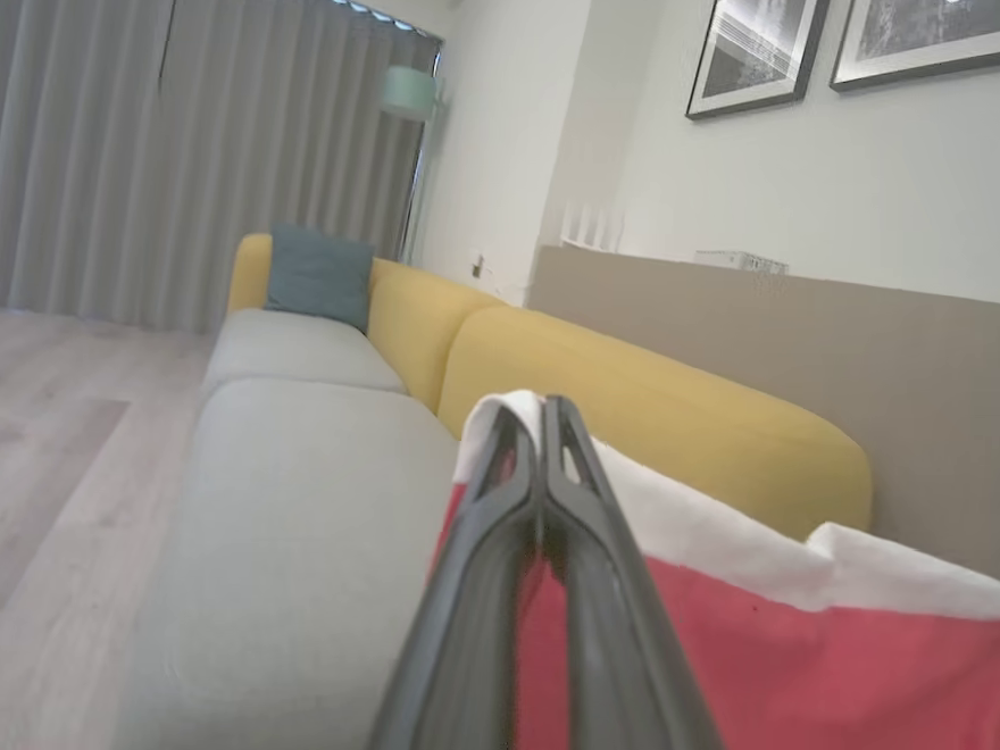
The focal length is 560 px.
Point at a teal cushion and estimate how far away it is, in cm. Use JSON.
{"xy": [319, 273], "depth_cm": 258.6}
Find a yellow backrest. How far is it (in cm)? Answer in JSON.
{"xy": [659, 408], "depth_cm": 85.4}
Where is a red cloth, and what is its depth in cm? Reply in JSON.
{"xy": [806, 671], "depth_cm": 20.4}
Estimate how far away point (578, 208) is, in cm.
200.8
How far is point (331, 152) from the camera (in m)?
3.42
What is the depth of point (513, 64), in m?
2.42
